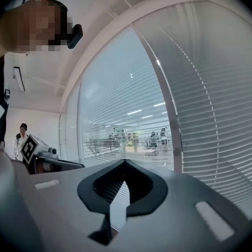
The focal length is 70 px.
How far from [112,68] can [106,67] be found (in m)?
0.140

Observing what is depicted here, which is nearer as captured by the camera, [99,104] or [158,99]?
[158,99]

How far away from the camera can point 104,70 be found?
2.110 ft

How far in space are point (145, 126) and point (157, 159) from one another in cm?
17.3

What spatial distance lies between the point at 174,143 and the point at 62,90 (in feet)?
13.552

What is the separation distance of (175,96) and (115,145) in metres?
0.458

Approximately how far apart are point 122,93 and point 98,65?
65.6 centimetres

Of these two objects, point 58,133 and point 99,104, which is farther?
point 58,133

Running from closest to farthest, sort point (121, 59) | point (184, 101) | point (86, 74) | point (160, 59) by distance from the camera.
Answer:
point (184, 101) → point (160, 59) → point (121, 59) → point (86, 74)

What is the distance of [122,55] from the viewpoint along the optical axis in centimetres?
49.6

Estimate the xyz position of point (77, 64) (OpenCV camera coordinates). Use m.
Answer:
(-1.403, -1.770, 1.561)

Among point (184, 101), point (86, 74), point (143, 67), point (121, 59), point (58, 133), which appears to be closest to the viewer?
point (184, 101)

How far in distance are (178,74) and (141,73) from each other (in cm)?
21.9

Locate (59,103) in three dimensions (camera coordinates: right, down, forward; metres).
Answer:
(-3.170, -1.065, 2.760)

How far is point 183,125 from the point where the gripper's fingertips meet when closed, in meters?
0.290

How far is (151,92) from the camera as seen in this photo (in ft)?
1.171

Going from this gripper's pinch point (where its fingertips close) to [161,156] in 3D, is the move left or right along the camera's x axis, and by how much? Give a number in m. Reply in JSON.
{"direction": "right", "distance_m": 0.173}

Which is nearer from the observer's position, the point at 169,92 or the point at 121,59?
the point at 169,92

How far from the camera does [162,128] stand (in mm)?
323

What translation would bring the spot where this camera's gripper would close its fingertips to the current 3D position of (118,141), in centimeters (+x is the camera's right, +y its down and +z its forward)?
(-4.1, 4.9, 37.5)

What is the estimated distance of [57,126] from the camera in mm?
2607

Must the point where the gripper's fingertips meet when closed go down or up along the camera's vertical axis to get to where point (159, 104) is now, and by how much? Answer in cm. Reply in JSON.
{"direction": "up", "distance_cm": 15.3}

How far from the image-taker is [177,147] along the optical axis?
0.881ft

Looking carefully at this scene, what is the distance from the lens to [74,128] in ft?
3.363

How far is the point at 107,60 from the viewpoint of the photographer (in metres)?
0.626

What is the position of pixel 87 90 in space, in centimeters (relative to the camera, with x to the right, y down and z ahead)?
(-47.9, -43.9, 82.2)

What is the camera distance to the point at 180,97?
267 mm
